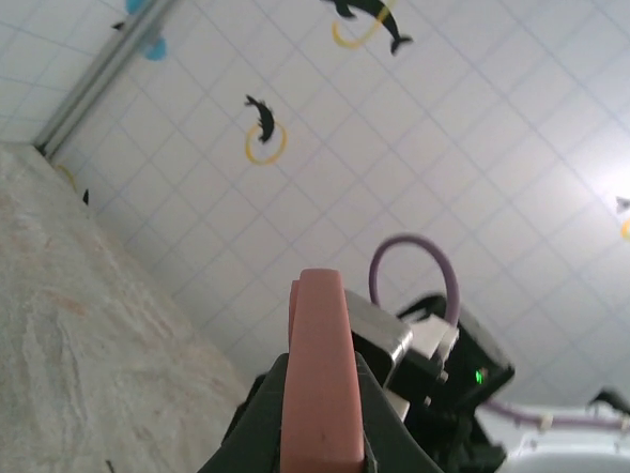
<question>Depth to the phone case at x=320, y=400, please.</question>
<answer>Approximately 0.067 m</answer>
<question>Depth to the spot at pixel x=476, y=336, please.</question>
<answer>Approximately 0.265 m</answer>
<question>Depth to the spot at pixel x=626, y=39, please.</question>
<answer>Approximately 0.603 m</answer>
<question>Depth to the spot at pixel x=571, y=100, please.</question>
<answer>Approximately 0.629 m</answer>
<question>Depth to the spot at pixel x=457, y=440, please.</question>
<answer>Approximately 0.284 m</answer>
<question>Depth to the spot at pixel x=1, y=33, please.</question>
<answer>Approximately 0.546 m</answer>
